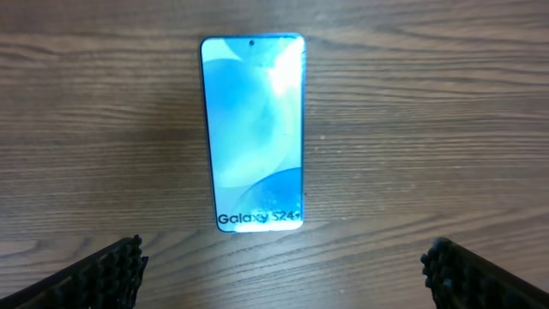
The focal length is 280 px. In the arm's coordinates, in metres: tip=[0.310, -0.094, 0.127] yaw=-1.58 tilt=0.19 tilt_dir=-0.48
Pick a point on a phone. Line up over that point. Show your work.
Phone: at (253, 132)
Spot straight below the gripper: (259, 150)
Offset right in the picture ≈ -0.005 m
Offset up in the picture ≈ 0.015 m
Picture right, in the arm's axes = (cos(yaw), sin(yaw)) = (cos(-1.58), sin(-1.58)) = (-0.009, -1.000)
Picture up, in the arm's axes = (-sin(yaw), cos(yaw)) = (1.000, -0.009)
Move = offset right · picture right + offset up · picture up = -0.005 · (-0.009, -1.000) + 0.015 · (1.000, -0.009) = (0.015, 0.005) m
New position = tip + move = (0.310, -0.094) + (0.015, 0.005) = (0.325, -0.089) m
Distance to move = √(0.015² + 0.005²) = 0.016 m
Lined up before the move (within 0.02 m)? 0.016 < 0.02, so yes
